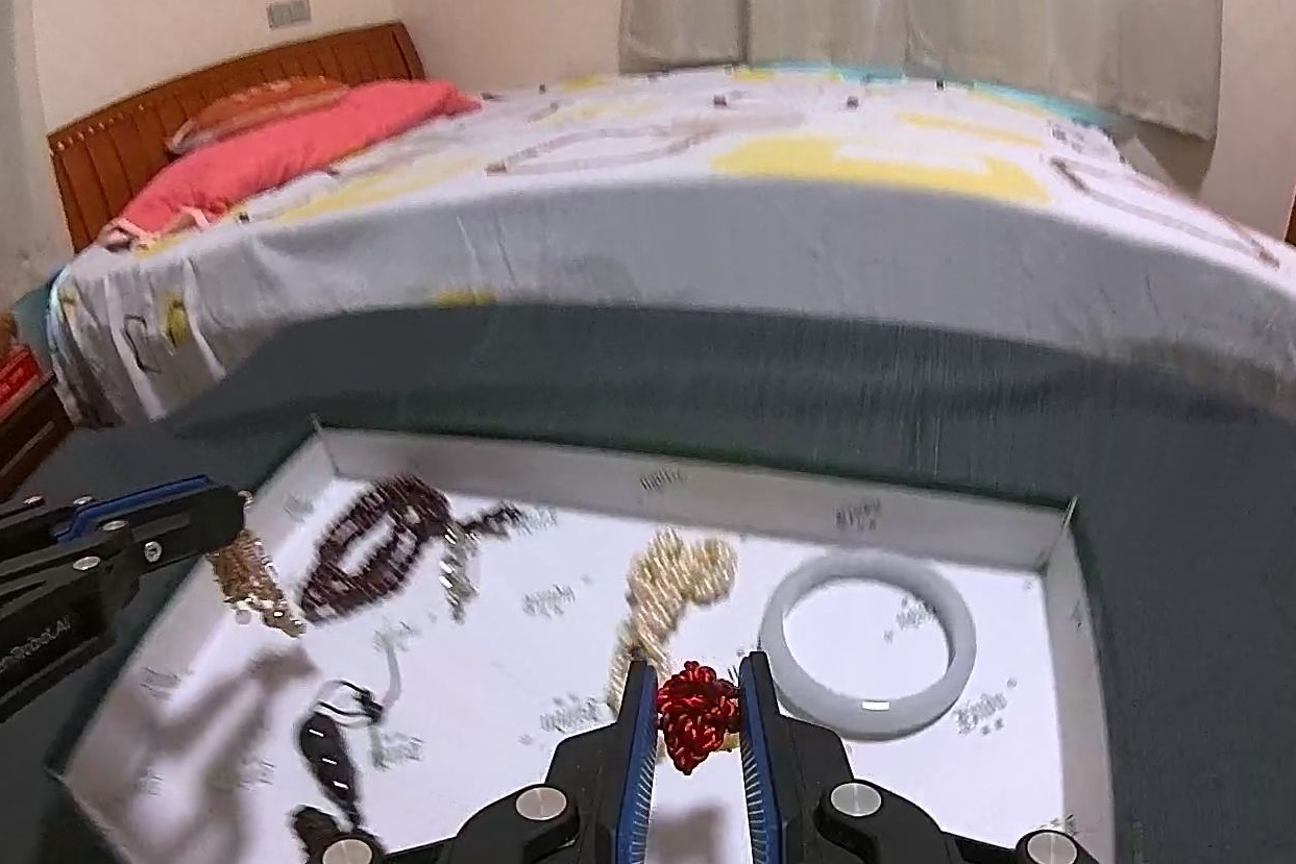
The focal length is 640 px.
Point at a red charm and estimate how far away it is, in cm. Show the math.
Position in the image: (699, 709)
Opposite edges: (667, 681), (721, 745)
Span in the image = √((721 - 667)² + (745 - 681)²) = 84 px
Physical span ≈ 1.6 cm
Depth = focal length × physical span / span in the image = 640 × 1.6 / 84 = 12.2 cm
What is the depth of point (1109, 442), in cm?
28.8
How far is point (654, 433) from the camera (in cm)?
31.0
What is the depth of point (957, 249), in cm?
35.7
